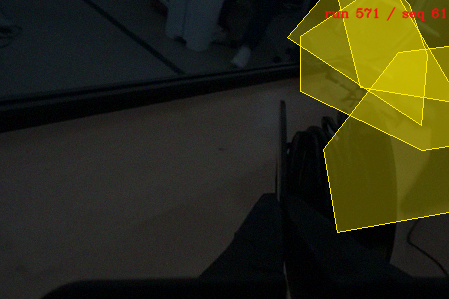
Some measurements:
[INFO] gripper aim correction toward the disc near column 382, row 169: 4 cm to the right, 1 cm up.
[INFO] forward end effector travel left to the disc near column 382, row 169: 2 cm.
